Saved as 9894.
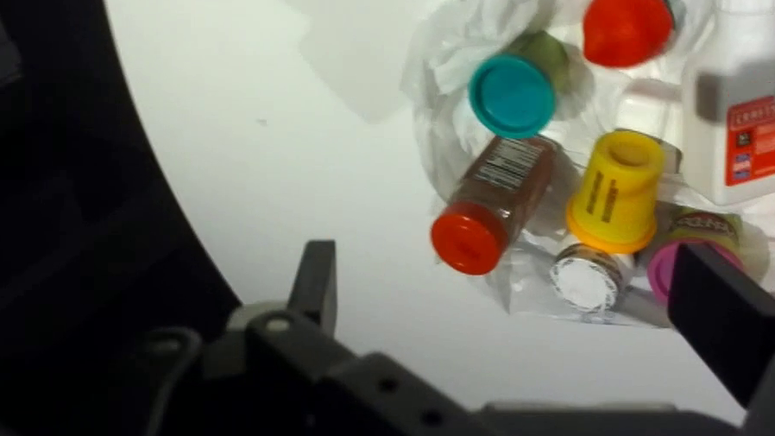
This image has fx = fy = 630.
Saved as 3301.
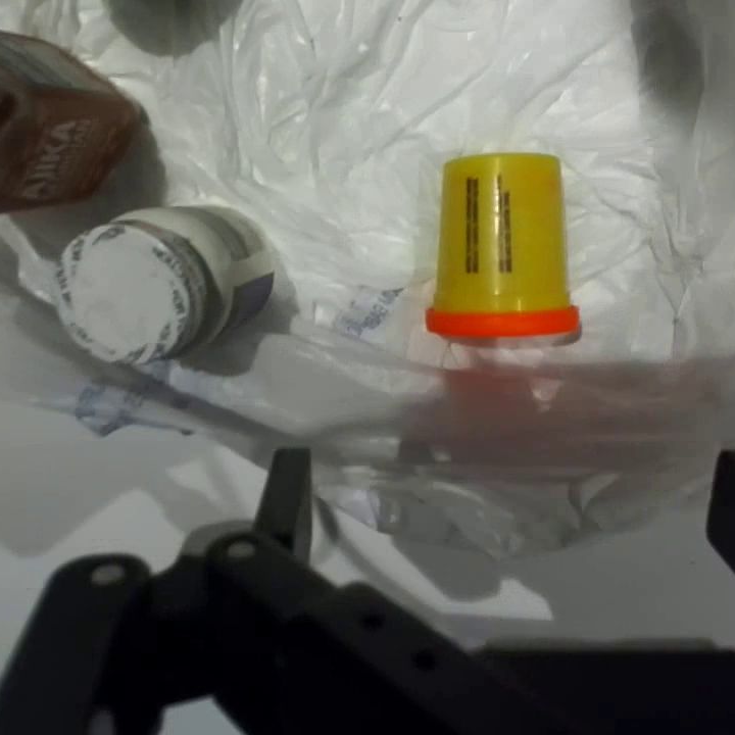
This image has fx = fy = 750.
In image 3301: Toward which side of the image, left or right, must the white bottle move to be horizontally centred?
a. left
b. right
b
